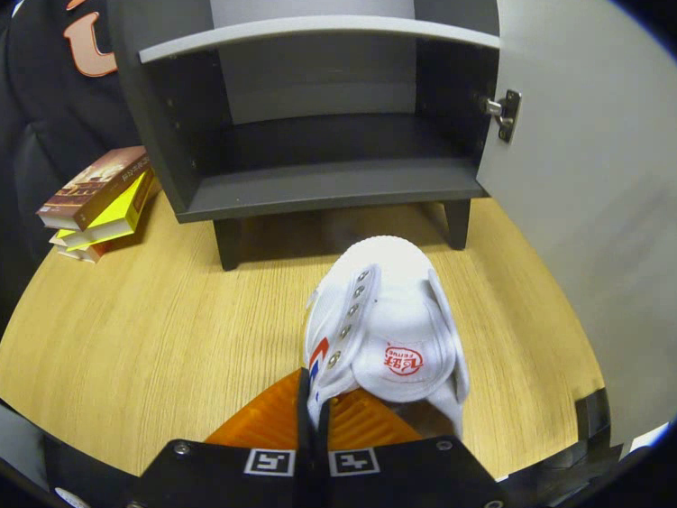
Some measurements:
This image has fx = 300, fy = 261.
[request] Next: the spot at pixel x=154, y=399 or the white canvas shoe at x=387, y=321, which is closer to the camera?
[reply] The white canvas shoe at x=387, y=321.
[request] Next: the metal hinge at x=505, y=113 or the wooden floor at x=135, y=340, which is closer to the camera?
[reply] The metal hinge.
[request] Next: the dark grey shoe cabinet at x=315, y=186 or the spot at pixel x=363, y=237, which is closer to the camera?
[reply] The dark grey shoe cabinet at x=315, y=186.
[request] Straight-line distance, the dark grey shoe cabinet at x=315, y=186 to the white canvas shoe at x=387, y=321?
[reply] About 21 cm.
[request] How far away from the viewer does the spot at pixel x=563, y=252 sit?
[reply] About 18 cm.
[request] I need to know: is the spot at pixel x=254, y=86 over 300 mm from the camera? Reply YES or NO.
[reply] YES.
